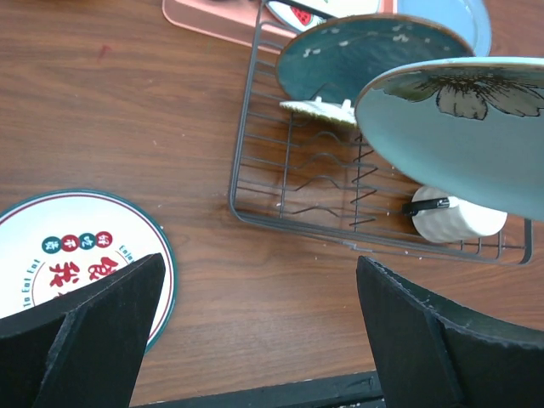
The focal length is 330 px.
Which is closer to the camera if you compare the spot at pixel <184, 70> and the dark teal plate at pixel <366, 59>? the dark teal plate at pixel <366, 59>
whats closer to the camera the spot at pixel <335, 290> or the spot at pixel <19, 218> the spot at pixel <19, 218>
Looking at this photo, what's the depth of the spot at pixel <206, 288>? 395 millimetres
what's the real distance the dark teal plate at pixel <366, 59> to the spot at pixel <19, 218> 396 millimetres
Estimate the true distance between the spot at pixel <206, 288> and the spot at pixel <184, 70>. 275 millimetres
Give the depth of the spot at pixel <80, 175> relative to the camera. 366 millimetres
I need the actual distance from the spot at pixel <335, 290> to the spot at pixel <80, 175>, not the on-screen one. 344 millimetres
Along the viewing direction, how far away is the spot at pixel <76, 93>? 375 millimetres
